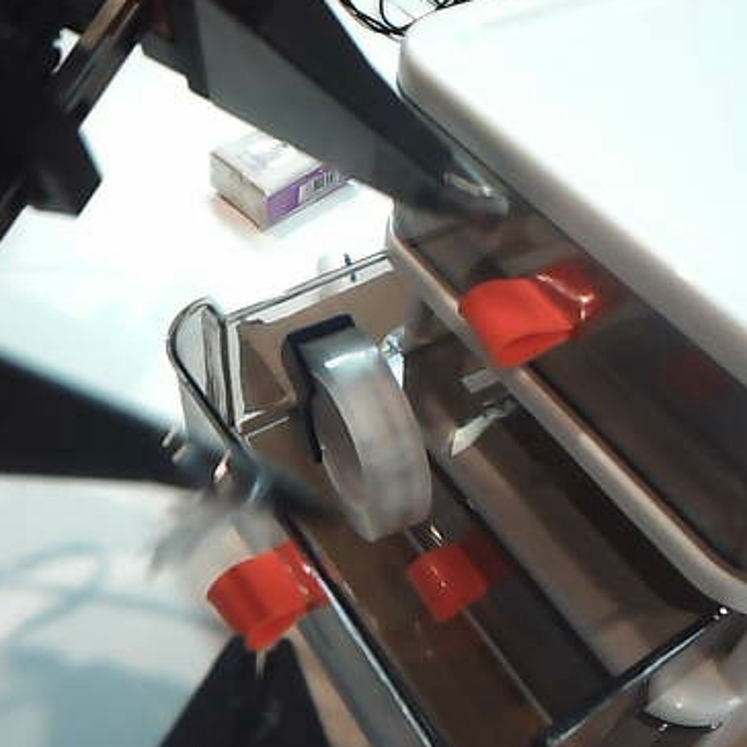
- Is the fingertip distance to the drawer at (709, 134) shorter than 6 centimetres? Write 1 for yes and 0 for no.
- 0
